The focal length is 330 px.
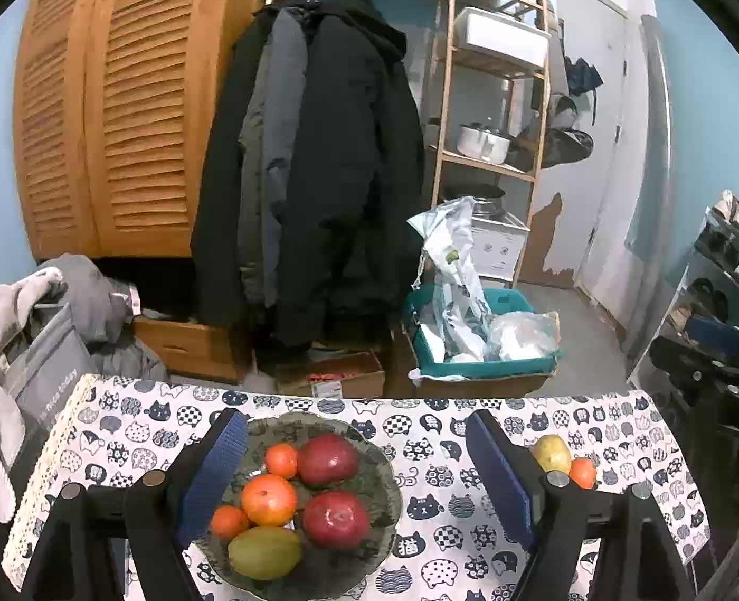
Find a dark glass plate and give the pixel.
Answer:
(383, 475)

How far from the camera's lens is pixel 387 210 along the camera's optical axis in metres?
0.63

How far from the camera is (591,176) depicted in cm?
147.6

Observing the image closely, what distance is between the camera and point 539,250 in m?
1.74

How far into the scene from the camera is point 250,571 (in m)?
0.22

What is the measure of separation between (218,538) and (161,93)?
79.4 centimetres

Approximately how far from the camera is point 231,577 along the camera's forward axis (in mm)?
212

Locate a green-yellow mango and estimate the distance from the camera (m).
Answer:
(265,552), 0.233 m

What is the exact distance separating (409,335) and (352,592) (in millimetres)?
531

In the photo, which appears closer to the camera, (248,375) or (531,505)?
(531,505)

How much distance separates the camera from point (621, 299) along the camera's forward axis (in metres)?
1.50

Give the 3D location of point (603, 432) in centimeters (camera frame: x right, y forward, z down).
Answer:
(44.5, 45.3, 23.6)

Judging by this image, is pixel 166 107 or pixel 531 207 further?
pixel 531 207

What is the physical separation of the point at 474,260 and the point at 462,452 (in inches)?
22.47

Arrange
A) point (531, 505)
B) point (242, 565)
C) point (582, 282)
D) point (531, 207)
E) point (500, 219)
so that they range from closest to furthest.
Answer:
point (531, 505) → point (242, 565) → point (531, 207) → point (500, 219) → point (582, 282)

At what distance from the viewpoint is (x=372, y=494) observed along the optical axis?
1.140 feet

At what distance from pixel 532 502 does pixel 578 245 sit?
83.64 inches

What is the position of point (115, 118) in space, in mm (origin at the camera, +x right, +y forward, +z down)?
(-574, 483, -440)

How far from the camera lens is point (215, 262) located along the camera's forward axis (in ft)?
1.98
